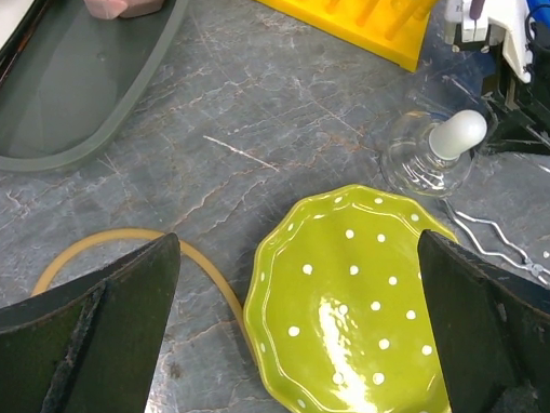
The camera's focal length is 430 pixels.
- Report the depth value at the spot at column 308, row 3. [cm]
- About 39.5cm.
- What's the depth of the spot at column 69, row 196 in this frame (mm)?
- The camera is 330mm from the spot at column 69, row 196.
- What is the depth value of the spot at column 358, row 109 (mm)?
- Its depth is about 395mm.
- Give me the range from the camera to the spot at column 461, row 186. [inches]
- Around 15.6in.
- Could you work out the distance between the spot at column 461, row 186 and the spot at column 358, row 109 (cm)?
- I get 12.5cm.
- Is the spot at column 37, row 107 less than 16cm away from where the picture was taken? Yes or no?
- No
